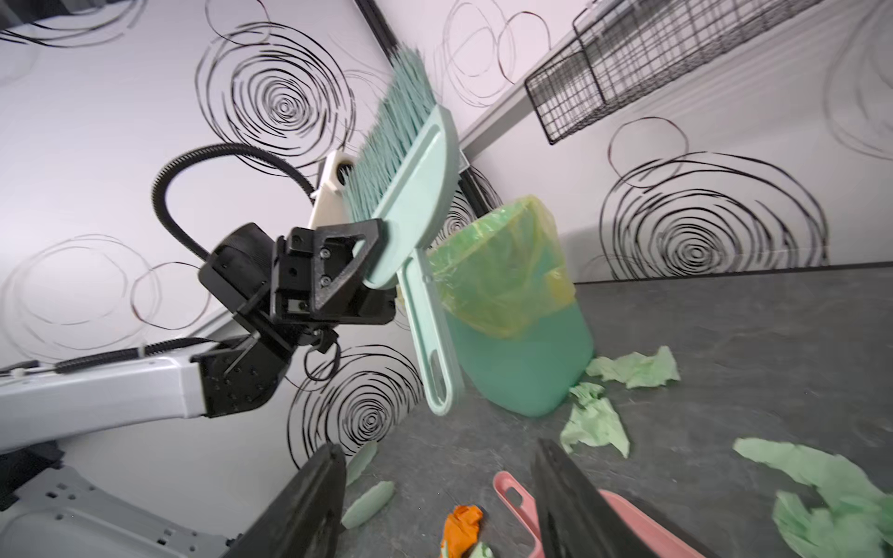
[request] If the camera were centred on the pink dustpan @ 665,537 and should pan to centre the teal brush @ 404,175, which pan direction would be an error, left or right?
[reply] right
[request] The pink dustpan @ 665,537 gets reached by a sideways scan starting at the image centre if the scan goes which way, left or right?
[reply] right
[request] Suppose the image is mirrored top-to-bottom; is the pink dustpan @ 665,537 then positioned lower in it than the teal brush @ 404,175?
[reply] no
